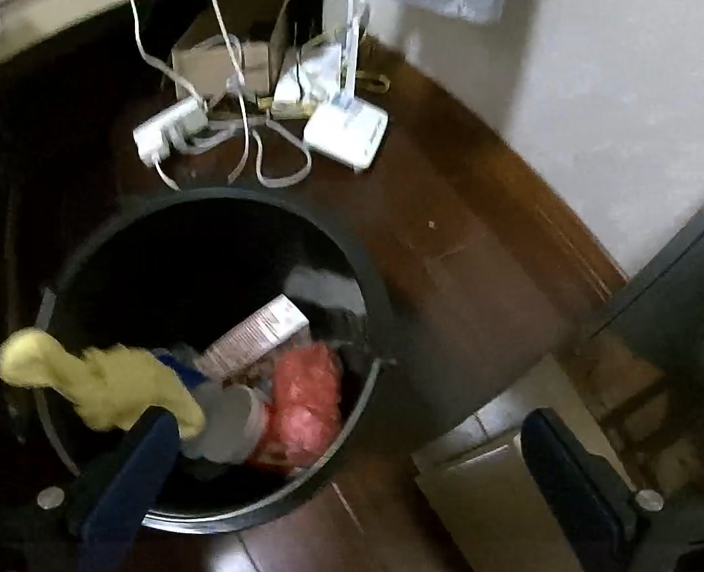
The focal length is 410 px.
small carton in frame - yes
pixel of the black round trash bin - [378, 299]
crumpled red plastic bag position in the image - [304, 399]
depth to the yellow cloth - 23 cm
